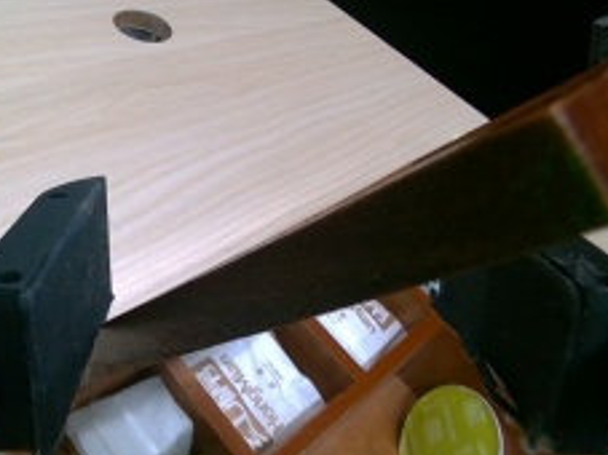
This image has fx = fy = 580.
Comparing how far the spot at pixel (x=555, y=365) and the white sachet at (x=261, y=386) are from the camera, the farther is the white sachet at (x=261, y=386).
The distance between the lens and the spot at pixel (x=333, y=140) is 45cm.
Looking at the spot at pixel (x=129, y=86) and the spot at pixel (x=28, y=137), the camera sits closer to the spot at pixel (x=28, y=137).
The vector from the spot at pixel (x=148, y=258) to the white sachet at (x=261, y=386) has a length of 10cm.
